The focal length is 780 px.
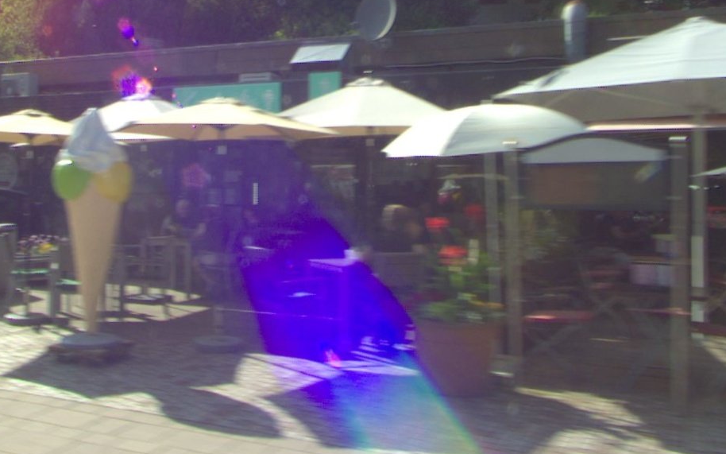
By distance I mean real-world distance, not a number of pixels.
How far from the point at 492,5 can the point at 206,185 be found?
27.6 m

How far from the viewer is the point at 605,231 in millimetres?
12137

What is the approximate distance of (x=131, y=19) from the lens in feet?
94.4

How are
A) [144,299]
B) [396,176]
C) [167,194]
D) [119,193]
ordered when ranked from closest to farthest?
1. [119,193]
2. [144,299]
3. [167,194]
4. [396,176]

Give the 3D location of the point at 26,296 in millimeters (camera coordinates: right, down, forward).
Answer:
(-4455, 908, 9865)

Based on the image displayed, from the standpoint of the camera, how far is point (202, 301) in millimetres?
10085

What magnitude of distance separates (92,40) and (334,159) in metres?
17.6

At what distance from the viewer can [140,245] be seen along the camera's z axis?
10.7 meters

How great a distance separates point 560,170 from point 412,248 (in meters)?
1.66

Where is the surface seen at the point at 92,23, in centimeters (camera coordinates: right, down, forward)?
(-1028, -747, 2819)

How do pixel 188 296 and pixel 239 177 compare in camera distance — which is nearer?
pixel 188 296

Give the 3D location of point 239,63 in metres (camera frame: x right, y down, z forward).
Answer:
(-2.63, -3.33, 16.24)

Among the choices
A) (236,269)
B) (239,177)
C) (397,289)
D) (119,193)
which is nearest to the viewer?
(119,193)

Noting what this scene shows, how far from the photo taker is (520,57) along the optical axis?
579 inches

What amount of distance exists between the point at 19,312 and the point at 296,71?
27.6 ft

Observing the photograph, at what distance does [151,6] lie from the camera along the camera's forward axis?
28.6 metres

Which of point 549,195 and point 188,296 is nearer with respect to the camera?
point 549,195

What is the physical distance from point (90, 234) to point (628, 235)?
8383 mm

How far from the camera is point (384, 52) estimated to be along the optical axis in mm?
15350

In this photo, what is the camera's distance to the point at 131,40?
2865 cm

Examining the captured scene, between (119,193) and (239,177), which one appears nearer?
(119,193)

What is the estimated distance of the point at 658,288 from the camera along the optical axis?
6295 mm

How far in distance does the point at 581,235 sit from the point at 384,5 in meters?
5.97
